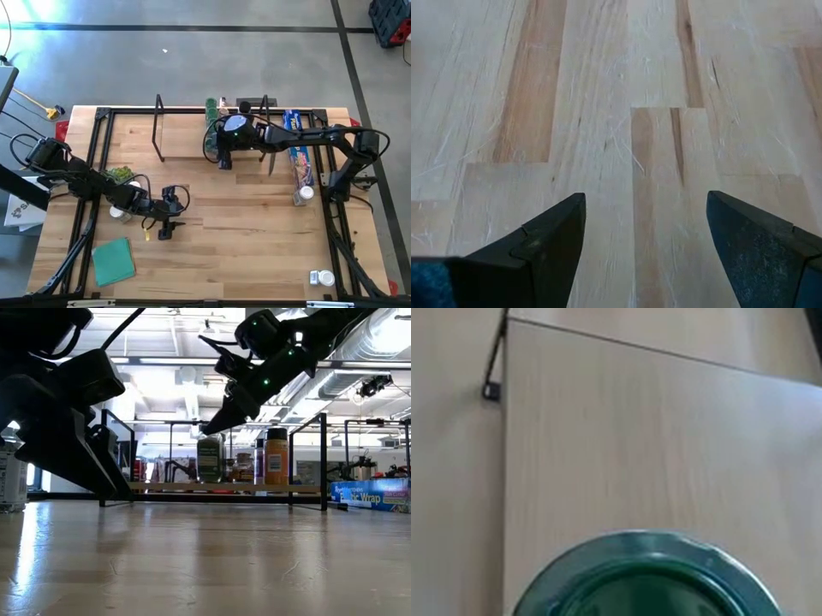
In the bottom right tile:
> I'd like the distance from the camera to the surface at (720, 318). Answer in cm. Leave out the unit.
41.9
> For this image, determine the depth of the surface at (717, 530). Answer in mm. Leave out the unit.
253
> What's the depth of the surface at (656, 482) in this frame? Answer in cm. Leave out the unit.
25.6
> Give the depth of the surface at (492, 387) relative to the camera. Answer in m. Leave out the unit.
0.312
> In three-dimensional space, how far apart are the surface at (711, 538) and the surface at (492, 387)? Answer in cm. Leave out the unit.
13.7
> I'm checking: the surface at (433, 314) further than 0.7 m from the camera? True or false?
False
